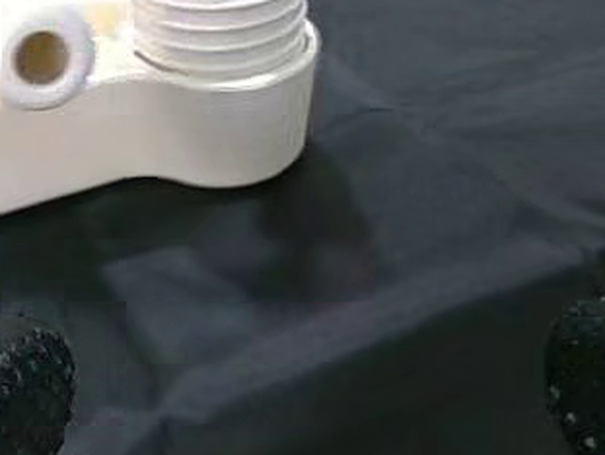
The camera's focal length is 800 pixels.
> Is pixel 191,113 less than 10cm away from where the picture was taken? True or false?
False.
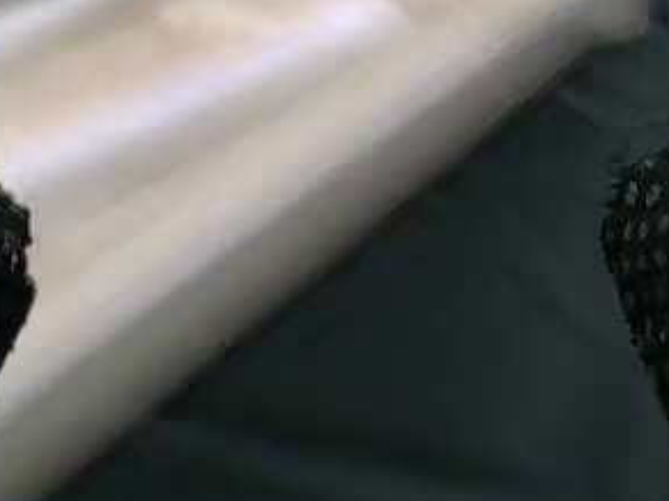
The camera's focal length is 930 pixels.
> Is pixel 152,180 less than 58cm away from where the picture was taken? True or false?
True.
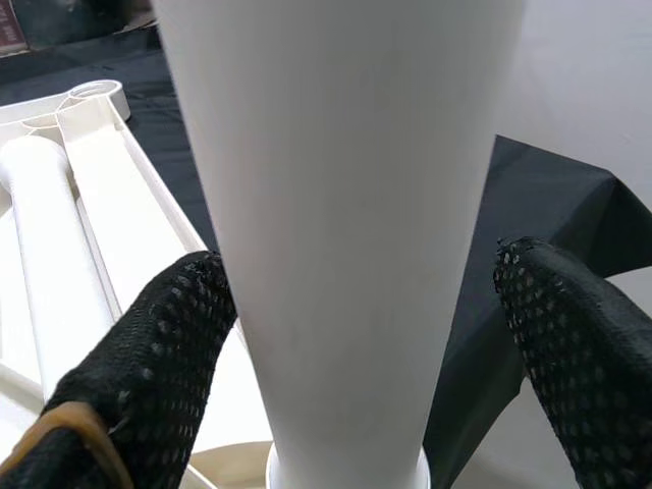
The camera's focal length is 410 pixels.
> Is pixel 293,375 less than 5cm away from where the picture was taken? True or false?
False.
